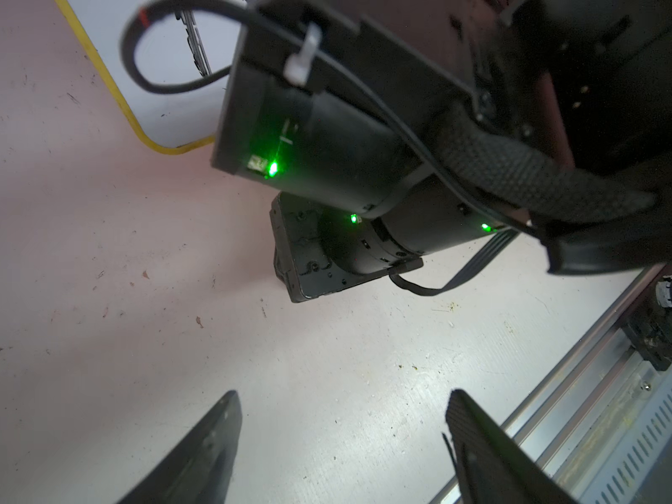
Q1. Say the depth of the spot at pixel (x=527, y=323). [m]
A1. It's about 0.325 m away.

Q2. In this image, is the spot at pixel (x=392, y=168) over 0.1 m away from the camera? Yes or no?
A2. no

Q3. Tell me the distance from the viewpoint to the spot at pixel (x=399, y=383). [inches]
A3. The camera is 10.9 in from the spot at pixel (x=399, y=383).

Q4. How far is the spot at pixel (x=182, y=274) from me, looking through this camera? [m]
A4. That's 0.268 m.

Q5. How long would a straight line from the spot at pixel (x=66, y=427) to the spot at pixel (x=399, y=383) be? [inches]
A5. About 10.8 in.

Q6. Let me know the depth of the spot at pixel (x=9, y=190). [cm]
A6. 25.9 cm, roughly.

